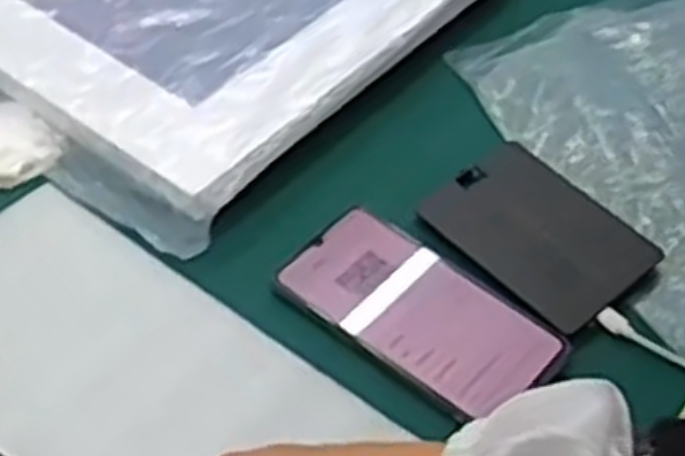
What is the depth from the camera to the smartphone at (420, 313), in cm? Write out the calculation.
Edges: (314, 240), (527, 390)
Actual size parallel to the image plane ≈ 13.5 cm
Size in pixels = √((527 − 314)² + (390 − 240)²) = 261 px
Focal length ≈ 1120 px
Distance = focal length × actual size / size in pixels = 1120 × 13.5 / 261 = 57.9 cm
